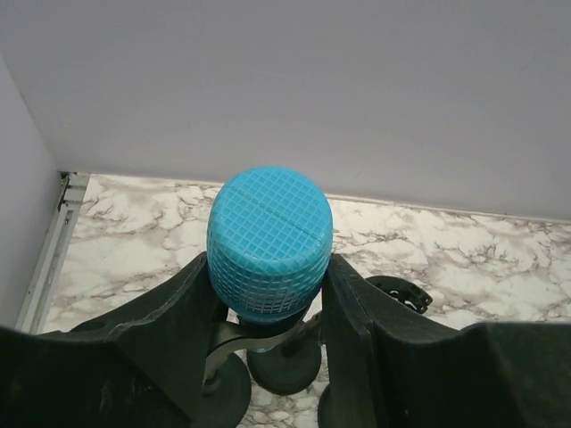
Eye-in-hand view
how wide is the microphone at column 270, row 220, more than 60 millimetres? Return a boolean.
False
